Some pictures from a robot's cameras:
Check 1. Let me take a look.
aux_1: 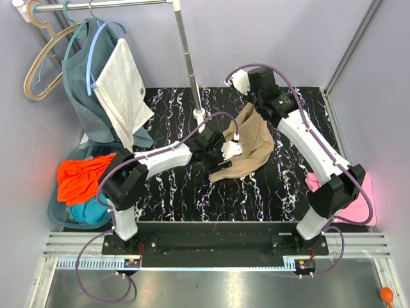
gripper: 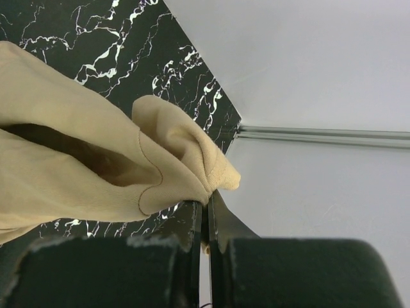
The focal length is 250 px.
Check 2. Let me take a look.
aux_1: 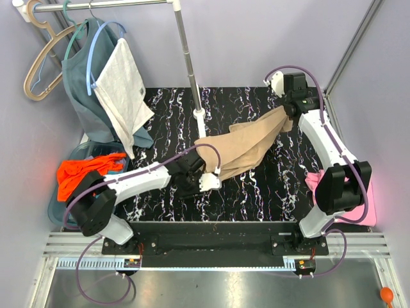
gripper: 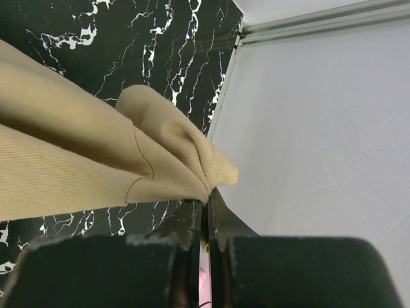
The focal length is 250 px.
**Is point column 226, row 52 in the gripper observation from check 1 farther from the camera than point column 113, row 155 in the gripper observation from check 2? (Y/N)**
Y

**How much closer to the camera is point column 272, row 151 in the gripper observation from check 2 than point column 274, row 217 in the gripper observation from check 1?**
12.2 centimeters

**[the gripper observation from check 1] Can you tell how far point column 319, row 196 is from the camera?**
Roughly 55.0 centimeters

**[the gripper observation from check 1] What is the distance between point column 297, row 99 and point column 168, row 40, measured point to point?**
Roughly 30.2 centimeters

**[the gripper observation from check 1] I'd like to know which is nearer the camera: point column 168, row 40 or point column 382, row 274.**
Point column 382, row 274

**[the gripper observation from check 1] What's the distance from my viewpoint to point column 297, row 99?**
Roughly 55.5 centimeters

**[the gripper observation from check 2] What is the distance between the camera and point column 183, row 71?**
Roughly 41.5 centimeters

